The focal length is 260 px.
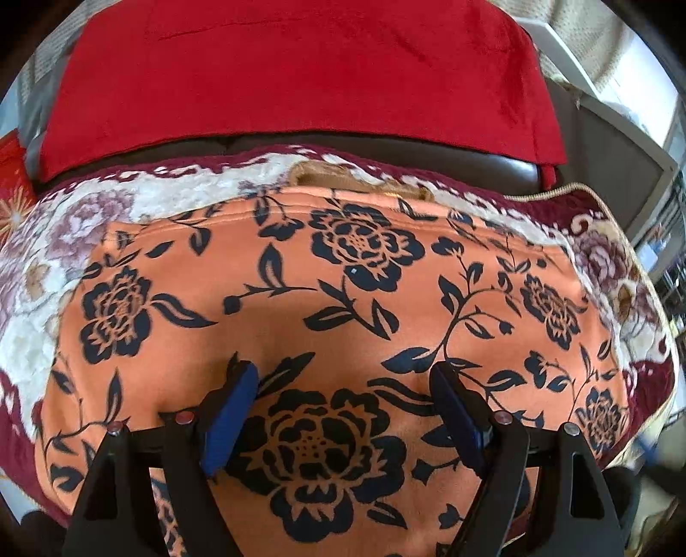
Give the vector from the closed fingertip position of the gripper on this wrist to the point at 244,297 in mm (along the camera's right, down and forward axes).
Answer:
(-53, -33, 8)

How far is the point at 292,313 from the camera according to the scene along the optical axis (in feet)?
0.446

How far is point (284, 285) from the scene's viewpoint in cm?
14.4

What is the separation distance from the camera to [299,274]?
0.489 ft

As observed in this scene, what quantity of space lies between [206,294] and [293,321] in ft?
0.181

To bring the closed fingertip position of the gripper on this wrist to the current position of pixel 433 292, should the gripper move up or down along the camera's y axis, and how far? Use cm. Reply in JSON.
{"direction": "up", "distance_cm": 3.6}

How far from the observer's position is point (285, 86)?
303 mm

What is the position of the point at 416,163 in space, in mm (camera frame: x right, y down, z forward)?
(122, -211, 374)

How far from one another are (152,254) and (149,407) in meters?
0.111

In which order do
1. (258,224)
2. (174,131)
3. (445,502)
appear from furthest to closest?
(174,131) > (258,224) > (445,502)

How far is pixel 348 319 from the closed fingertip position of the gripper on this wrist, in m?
0.023

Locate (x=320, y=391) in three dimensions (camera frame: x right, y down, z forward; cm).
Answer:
(-1.0, 4.5, 11.5)

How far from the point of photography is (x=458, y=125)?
0.349 meters

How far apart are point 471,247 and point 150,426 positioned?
0.806ft

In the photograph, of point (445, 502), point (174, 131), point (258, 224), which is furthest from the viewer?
point (174, 131)

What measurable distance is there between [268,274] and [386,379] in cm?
8.7

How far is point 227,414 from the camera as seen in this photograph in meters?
0.077

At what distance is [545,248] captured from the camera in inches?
8.65

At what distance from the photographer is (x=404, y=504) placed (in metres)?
0.089

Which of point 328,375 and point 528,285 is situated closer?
point 328,375

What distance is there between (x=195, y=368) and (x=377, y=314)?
101 millimetres

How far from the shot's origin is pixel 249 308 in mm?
135

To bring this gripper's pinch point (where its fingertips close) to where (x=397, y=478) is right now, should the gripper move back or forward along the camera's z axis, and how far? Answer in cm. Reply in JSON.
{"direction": "back", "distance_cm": 3.5}

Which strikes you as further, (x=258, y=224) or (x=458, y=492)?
(x=258, y=224)

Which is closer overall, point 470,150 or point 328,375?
point 328,375

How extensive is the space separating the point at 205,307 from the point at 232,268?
2.9cm

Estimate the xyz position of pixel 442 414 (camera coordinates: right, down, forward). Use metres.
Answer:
(0.042, 0.049, 0.094)
